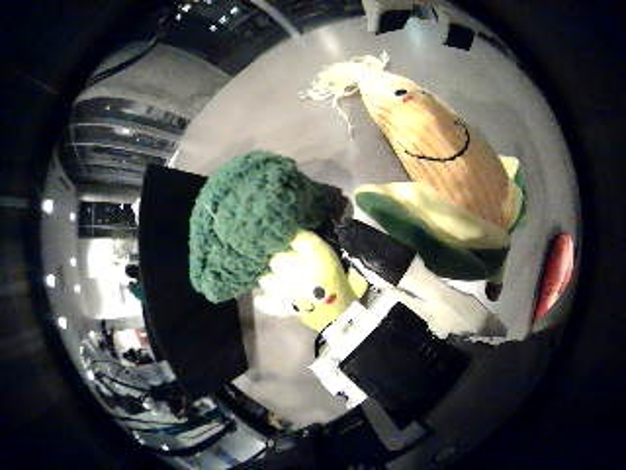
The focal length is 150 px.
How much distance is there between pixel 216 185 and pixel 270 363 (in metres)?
0.268

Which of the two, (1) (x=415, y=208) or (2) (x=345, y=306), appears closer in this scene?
(1) (x=415, y=208)

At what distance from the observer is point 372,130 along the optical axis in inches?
4.96

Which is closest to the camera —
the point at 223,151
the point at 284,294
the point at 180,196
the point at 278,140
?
the point at 284,294

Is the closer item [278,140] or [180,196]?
[180,196]

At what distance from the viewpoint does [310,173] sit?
0.525 ft

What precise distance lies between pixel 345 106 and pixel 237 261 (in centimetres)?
19.9

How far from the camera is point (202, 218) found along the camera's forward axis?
0.314 feet

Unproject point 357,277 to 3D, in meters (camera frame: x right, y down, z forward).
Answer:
(0.035, 0.034, 0.107)

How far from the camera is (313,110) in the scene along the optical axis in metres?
0.158

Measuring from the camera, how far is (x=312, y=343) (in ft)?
0.502

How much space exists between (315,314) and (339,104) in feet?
0.728

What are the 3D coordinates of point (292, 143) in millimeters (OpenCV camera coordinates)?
(-24, -113, 173)

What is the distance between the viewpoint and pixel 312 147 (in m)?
0.159

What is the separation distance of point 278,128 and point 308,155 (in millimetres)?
79

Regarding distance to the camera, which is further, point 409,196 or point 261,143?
point 261,143

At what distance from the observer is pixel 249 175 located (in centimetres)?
7.7

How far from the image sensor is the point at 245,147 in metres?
0.220

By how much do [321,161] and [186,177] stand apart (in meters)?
0.172

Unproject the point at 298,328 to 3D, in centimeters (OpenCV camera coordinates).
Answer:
(-1.5, 12.0, 16.3)

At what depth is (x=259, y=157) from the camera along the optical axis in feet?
0.262

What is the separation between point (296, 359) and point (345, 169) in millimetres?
247

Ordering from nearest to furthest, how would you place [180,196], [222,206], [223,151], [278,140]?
[222,206], [180,196], [278,140], [223,151]
